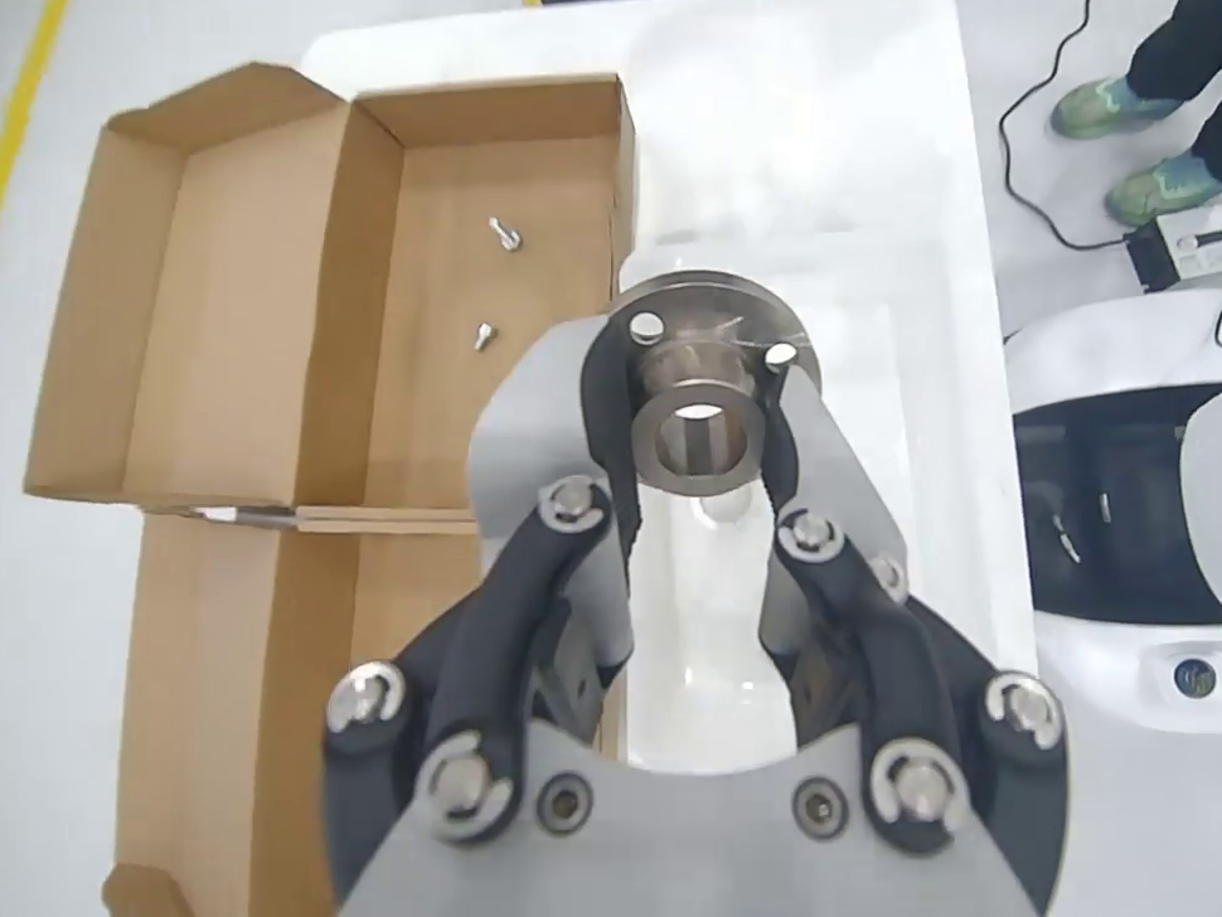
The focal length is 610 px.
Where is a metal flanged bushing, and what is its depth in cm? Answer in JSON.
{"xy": [704, 333], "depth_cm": 11.9}
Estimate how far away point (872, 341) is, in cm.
44.4
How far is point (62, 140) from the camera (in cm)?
141.8
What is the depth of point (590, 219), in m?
0.479
